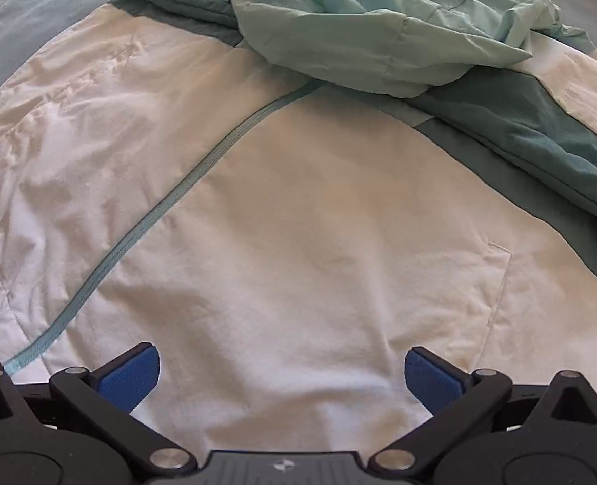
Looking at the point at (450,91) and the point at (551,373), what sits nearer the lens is the point at (551,373).
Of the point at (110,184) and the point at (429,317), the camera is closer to the point at (429,317).
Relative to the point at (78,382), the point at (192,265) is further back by 4.0 in.
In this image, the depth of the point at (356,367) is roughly 6.1 in.
